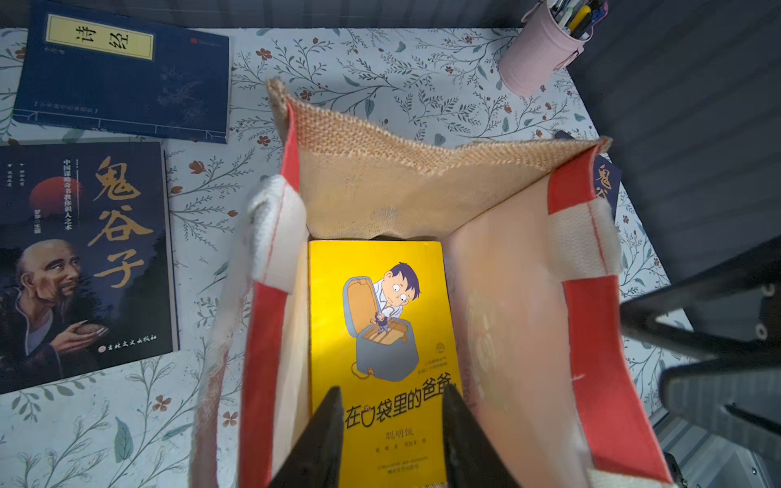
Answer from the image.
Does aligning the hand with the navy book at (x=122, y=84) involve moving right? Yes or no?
no
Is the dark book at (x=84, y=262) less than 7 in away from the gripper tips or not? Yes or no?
no
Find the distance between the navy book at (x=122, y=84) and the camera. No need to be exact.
Roughly 12 in from the viewpoint.
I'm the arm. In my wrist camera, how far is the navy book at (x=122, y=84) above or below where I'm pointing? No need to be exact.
The navy book at (x=122, y=84) is 4 in up.
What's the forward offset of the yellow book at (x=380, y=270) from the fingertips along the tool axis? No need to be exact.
Roughly 6 in.
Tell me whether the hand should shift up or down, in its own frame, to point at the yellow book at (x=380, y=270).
Shift down.
